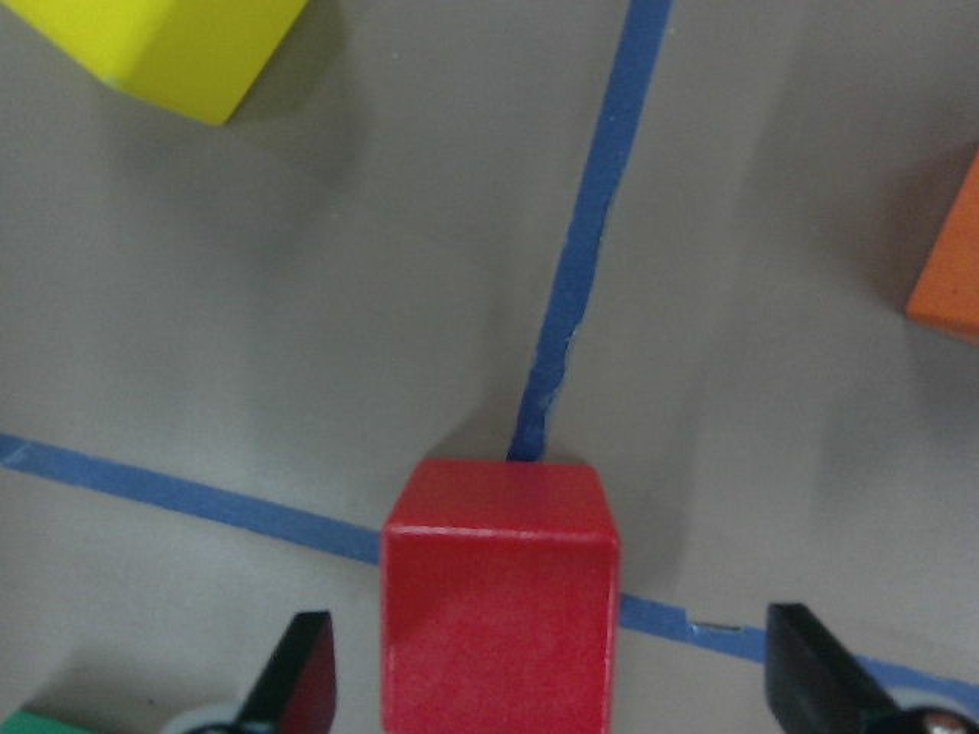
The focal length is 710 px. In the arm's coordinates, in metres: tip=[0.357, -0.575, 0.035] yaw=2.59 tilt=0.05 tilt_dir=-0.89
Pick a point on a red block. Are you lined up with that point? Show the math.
Red block: at (502, 604)
Going straight down, the gripper lands at: (544, 623)
Error right in the picture ≈ -0.009 m
Error up in the picture ≈ 0.010 m
Picture right, in the arm's axes = (cos(yaw), sin(yaw)) = (cos(2.59), sin(2.59)) = (-0.852, 0.524)
Picture up, in the arm's axes = (-sin(yaw), cos(yaw)) = (-0.524, -0.852)
Move = error right × picture right + error up × picture up = -0.009 × (-0.852, 0.524) + 0.010 × (-0.524, -0.852) = (0.002, -0.013) m
Target = tip + move = (0.357, -0.575) + (0.002, -0.013) = (0.359, -0.588) m
Length of the move = √(0.002² + (-0.013)²) = 0.013 m
Lined up (within 0.02 m)? 0.013 < 0.02, so yes
